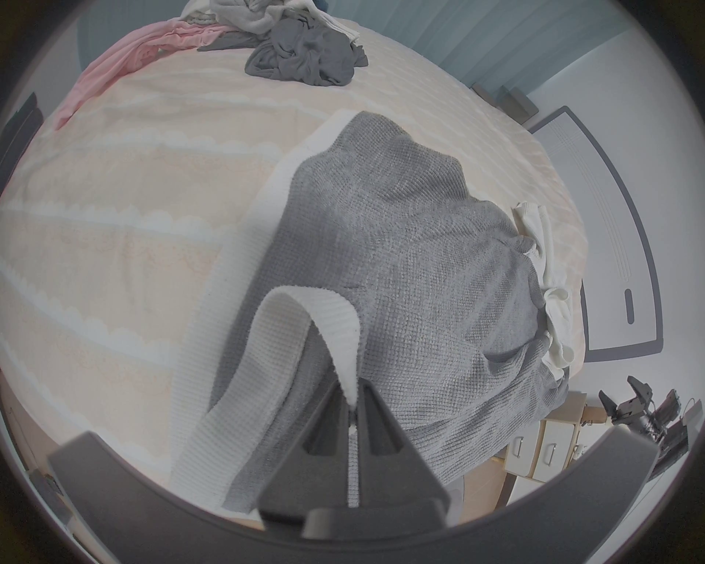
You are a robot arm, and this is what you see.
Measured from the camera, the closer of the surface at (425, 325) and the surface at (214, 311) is the surface at (214, 311).
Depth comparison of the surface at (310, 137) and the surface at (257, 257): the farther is the surface at (310, 137).
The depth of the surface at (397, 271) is 137 mm.
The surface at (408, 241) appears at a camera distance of 147 mm.
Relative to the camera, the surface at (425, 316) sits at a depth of 136 mm.
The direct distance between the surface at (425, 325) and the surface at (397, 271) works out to 44 mm.
